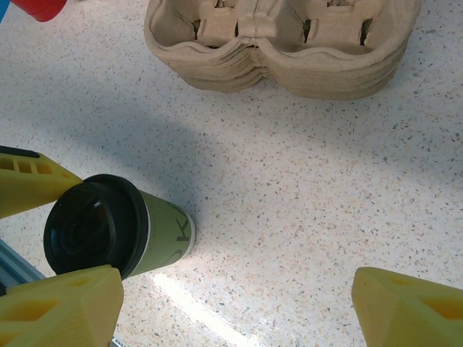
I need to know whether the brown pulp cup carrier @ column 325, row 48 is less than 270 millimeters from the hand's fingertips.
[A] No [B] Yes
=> [B] Yes
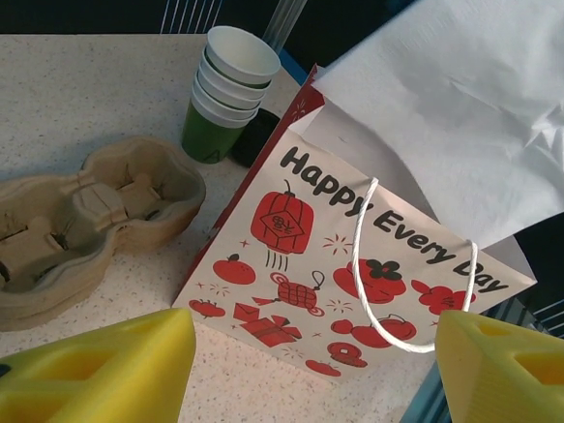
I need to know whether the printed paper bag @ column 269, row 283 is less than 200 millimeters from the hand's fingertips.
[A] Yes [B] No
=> [B] No
